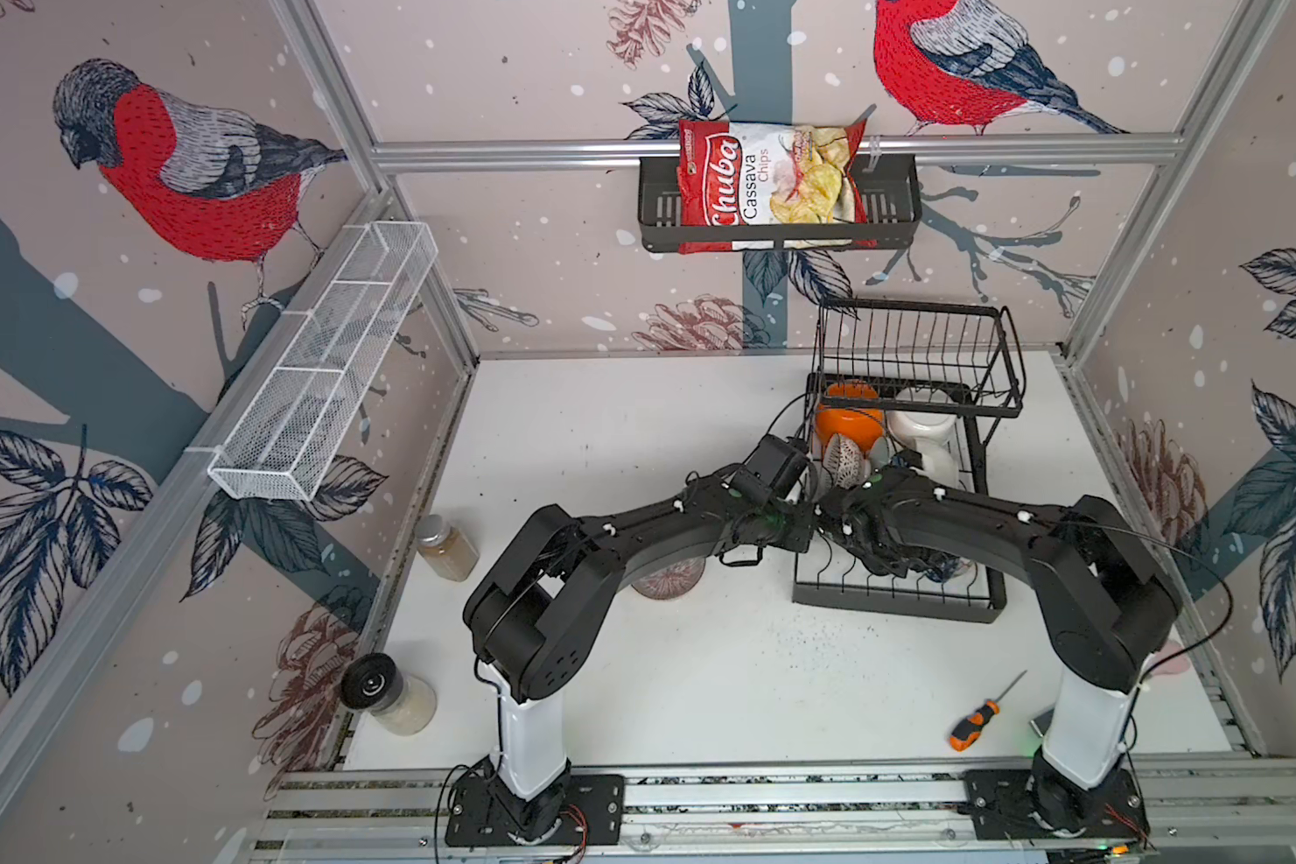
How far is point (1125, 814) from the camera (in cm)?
73.6
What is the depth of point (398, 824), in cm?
74.8
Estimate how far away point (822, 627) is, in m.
0.893
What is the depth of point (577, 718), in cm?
82.7
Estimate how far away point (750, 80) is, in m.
0.904
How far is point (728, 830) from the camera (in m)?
0.735
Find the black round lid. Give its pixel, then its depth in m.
(371, 670), 0.742 m
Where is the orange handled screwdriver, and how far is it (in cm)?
(969, 732), 79.0 cm
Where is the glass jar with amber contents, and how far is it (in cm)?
(444, 547), 88.2 cm
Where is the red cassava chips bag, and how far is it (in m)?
(728, 172), 0.882 m
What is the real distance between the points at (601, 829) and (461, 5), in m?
1.028
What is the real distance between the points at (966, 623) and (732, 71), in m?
0.838
